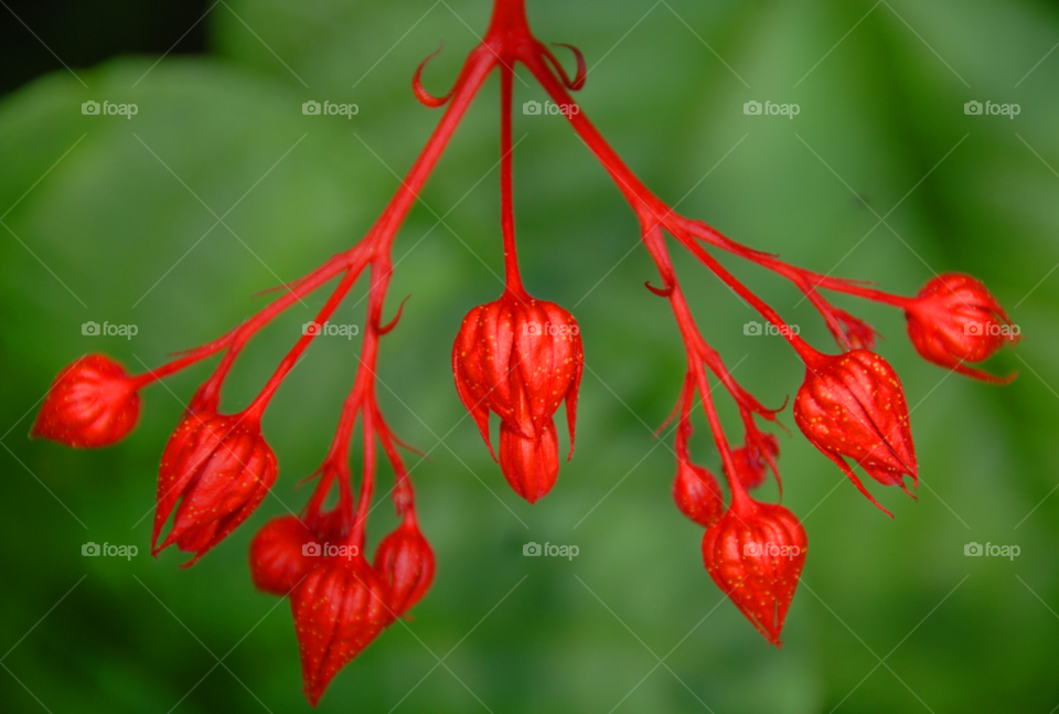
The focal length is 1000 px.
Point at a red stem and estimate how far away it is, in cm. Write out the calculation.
Location: (506, 187)
Opposite edges: (502, 65), (517, 297)
Size in pixels = sqrt((517 - 502)^2 + (297 - 65)^2) = 232 px
True size ≈ 1.8 cm
Distance from the camera = focal length * true size / size in pixels = 1000 * 1.8 / 232 = 7.8 cm
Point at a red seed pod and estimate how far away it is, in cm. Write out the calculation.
Location: (521, 376)
Opposite edges: (507, 292), (536, 496)
Size in pixels = sqrt((536 - 507)^2 + (496 - 292)^2) = 206 px
True size ≈ 1.5 cm
Distance from the camera = focal length * true size / size in pixels = 1000 * 1.5 / 206 = 7.3 cm
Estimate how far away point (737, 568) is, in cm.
7.7
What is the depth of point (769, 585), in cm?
7.7
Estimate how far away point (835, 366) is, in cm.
7.5
